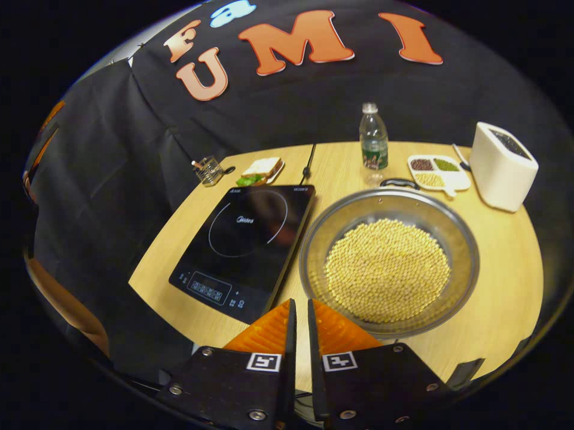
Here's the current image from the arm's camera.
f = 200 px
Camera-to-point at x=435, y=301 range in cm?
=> The point at x=435, y=301 sits about 17.0 cm away.
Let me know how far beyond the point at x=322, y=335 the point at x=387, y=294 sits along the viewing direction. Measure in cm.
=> My estimate is 12.8 cm.
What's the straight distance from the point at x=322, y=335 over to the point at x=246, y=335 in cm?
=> Approximately 4.1 cm.
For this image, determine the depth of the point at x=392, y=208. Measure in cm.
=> 28.9 cm or so.
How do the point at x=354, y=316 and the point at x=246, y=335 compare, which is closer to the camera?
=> The nearer one is the point at x=246, y=335.
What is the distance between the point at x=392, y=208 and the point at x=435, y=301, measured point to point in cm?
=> I'd say 17.9 cm.
